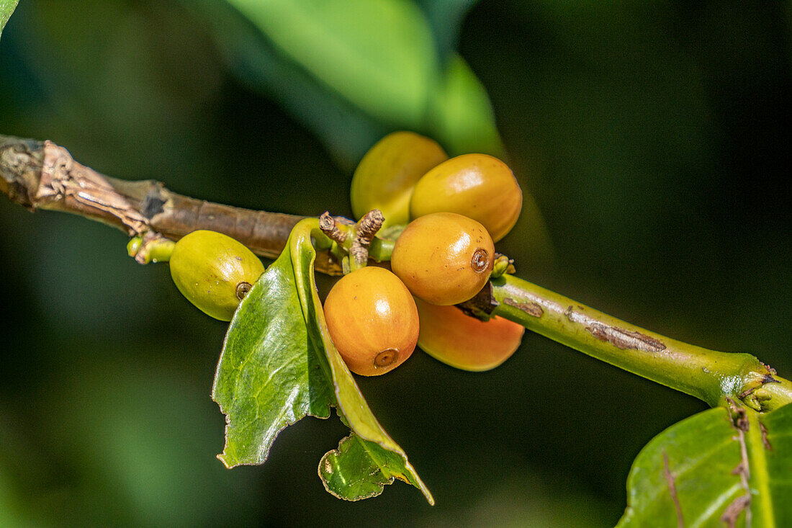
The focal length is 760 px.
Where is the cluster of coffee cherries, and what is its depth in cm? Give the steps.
Pixel: (417, 260)
Endpoints: (186, 296), (512, 227)
Size in pixels = √((512 − 186)² + (296 − 227)²) = 333 px
True size ≈ 4.7 cm
Depth = focal length × true size ÷ size in pixels = 760 × 4.7 ÷ 333 = 10.7 cm
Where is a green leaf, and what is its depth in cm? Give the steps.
Pixel: (348, 397)
Endpoints: (295, 226), (379, 493)
Size in pixels = √((379 − 295)² + (493 − 226)²) = 280 px
True size ≈ 3.5 cm
Depth = focal length × true size ÷ size in pixels = 760 × 3.5 ÷ 280 = 9.5 cm
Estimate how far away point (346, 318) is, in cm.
9.8
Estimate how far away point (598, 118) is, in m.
0.156
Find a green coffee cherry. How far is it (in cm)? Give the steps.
Pixel: (214, 272)
Endpoints: (176, 243), (244, 296)
Size in pixels = √((244 − 176)² + (296 − 243)²) = 86 px
True size ≈ 1.2 cm
Depth = focal length × true size ÷ size in pixels = 760 × 1.2 ÷ 86 = 10.6 cm
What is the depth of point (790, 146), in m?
0.145
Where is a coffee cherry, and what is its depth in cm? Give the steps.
Pixel: (471, 191)
Endpoints: (416, 184), (522, 199)
Size in pixels = √((522 − 416)² + (199 − 184)²) = 107 px
True size ≈ 1.6 cm
Depth = focal length × true size ÷ size in pixels = 760 × 1.6 ÷ 107 = 11.4 cm
